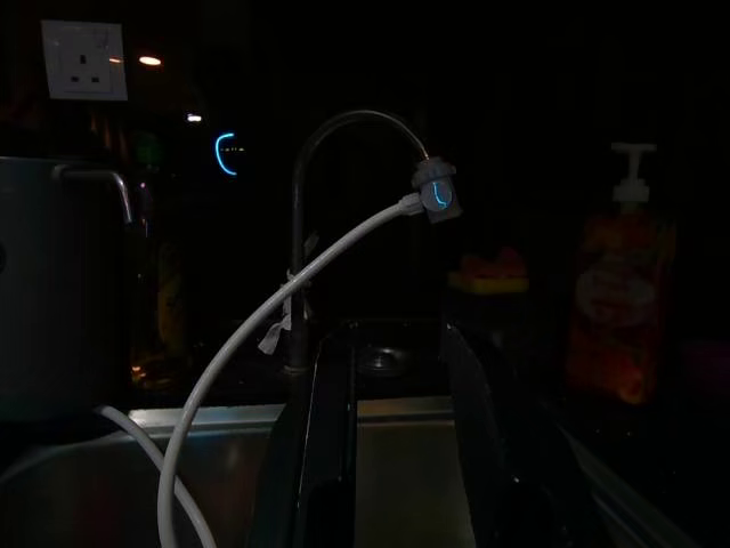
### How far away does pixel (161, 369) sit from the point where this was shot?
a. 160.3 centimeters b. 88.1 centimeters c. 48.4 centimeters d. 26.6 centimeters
c.

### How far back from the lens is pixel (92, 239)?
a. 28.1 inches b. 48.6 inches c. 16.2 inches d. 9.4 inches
c.

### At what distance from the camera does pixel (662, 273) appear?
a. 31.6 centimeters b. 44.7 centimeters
b.

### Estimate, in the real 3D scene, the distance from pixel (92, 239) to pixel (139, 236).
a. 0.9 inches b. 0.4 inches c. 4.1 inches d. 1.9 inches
d.

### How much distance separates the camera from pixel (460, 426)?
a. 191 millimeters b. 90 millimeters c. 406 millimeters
b.

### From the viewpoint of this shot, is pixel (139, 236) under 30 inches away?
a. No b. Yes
b.

